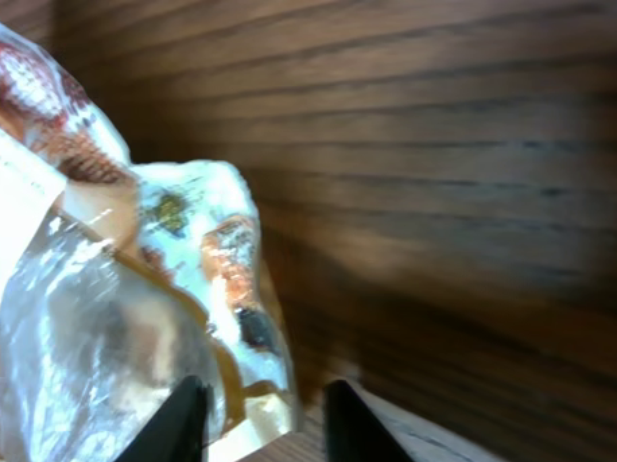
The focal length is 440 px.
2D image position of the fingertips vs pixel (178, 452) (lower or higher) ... Higher.
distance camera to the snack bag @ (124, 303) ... 100 millimeters.
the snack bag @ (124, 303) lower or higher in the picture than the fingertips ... Higher.
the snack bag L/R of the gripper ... Left.
